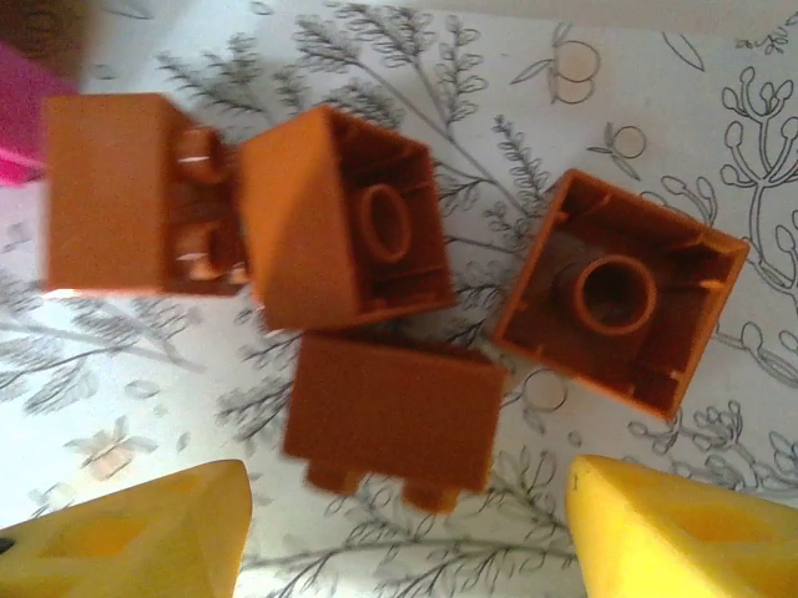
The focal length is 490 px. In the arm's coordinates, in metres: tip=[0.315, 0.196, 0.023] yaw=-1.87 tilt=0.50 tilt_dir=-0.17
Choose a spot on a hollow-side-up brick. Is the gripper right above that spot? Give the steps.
Hollow-side-up brick: at (620, 308)
Spot straight below the gripper: (408, 483)
Error right in the image ≈ 0.039 m
Error up in the image ≈ 0.033 m
Image right, in the arm's axes = (cos(yaw), sin(yaw)) = (cos(-1.87), sin(-1.87)) = (-0.295, -0.956)
Image up, in the arm's axes = (-sin(yaw), cos(yaw)) = (0.956, -0.295)
Move = error right * image right + error up * image up = 0.039 * (-0.295, -0.956) + 0.033 * (0.956, -0.295) = (0.020, -0.047) m
Goal = tip + move = (0.315, 0.196) + (0.020, -0.047) = (0.335, 0.149) m
Distance to move = sqrt(0.020^2 + (-0.047)^2) = 0.051 m
Lined up (within 0.02 m)? 0.051 >= 0.02, so no
